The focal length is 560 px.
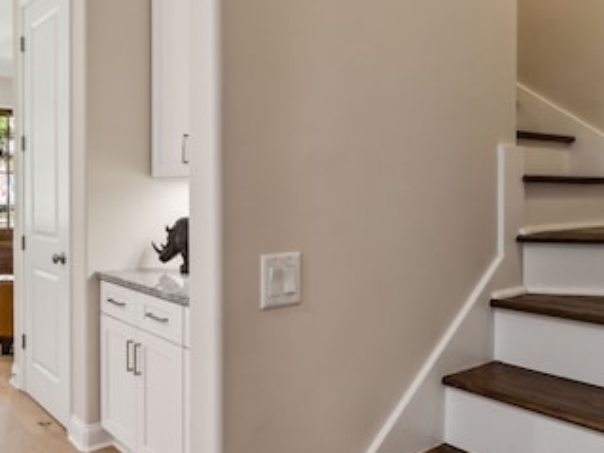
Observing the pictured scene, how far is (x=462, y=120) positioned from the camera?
1.75m

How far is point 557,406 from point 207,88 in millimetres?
1123

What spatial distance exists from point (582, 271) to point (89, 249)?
2.00 metres

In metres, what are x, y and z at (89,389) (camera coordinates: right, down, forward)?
(-1.05, 0.80, 2.65)

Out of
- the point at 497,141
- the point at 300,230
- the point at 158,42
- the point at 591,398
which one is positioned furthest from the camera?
the point at 158,42

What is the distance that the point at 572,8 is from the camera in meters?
2.81

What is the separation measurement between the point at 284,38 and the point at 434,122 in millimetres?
567

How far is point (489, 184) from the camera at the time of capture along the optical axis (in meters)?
1.87

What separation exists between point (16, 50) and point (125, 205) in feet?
4.93

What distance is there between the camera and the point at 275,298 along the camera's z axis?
127 cm

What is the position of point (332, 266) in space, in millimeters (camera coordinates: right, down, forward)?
(62, 93, 1390)

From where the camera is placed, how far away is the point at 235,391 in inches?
47.9

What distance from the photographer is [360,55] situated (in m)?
1.43

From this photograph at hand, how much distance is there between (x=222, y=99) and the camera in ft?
3.78

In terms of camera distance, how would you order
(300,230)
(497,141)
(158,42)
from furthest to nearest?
(158,42)
(497,141)
(300,230)

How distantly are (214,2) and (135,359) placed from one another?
5.64 ft

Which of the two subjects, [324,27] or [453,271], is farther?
[453,271]

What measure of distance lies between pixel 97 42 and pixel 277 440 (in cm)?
208

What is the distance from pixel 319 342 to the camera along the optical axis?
1373 millimetres

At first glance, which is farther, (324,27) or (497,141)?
(497,141)

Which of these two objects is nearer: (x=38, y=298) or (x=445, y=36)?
(x=445, y=36)

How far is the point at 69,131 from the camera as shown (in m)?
2.68

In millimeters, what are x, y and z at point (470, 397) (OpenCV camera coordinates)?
(432, 453, 1633)
